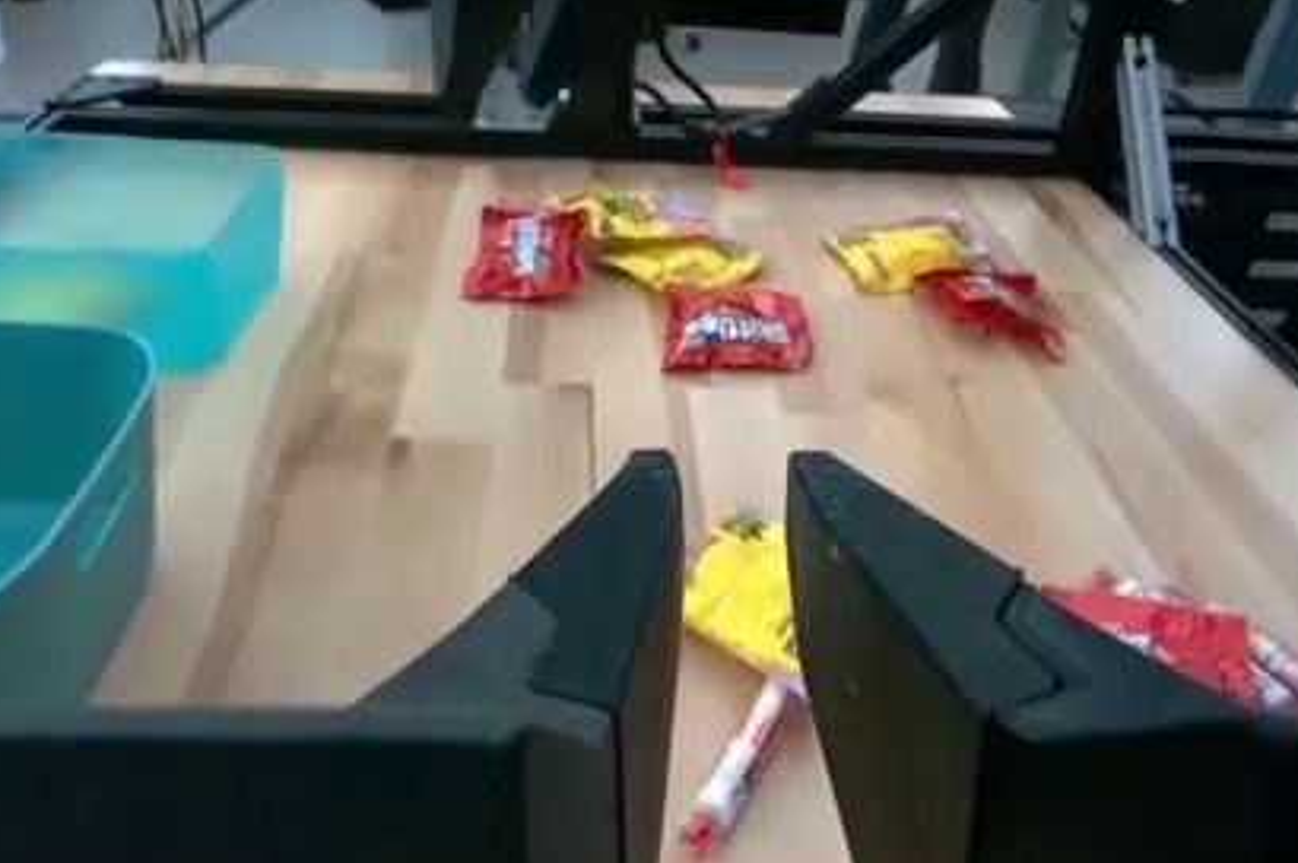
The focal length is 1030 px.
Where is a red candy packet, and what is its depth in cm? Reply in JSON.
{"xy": [525, 261], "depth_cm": 56.1}
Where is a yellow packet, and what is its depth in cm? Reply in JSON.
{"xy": [737, 591], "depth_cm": 35.2}
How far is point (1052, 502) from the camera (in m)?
0.433
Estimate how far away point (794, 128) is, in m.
0.729
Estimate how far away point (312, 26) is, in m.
3.633
